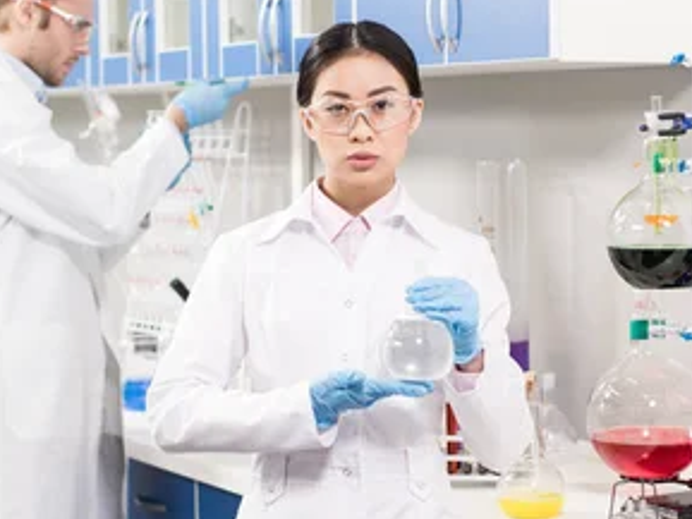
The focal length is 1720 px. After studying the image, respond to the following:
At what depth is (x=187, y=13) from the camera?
358 cm

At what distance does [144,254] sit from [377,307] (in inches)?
71.5

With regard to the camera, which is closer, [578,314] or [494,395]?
[494,395]

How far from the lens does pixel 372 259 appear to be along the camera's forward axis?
2.32 m

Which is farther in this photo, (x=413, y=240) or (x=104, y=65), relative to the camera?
(x=104, y=65)

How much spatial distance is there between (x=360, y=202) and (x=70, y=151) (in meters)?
0.87

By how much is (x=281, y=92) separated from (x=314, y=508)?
174cm

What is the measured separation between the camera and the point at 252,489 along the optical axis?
236cm

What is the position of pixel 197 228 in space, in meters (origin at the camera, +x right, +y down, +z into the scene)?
(-0.34, -0.07, 3.88)

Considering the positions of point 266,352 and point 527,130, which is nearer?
point 266,352

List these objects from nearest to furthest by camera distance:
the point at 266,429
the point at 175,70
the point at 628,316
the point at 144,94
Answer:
the point at 266,429
the point at 628,316
the point at 175,70
the point at 144,94

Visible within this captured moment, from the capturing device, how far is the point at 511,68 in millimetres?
2877

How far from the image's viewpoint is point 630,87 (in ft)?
9.73

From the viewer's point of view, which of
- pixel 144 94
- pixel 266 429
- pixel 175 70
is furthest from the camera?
pixel 144 94

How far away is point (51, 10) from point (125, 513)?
39.3 inches

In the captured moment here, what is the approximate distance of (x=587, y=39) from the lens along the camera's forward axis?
263 cm

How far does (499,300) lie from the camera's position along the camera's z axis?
7.71 ft

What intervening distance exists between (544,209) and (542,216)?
2 cm

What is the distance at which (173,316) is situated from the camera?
12.9ft

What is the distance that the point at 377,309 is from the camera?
2.30 metres

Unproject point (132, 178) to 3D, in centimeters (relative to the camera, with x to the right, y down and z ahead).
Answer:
(-38, -15, 307)

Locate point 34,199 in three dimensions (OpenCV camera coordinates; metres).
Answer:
(-0.55, -0.11, 3.03)

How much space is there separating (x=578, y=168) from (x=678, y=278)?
58 cm
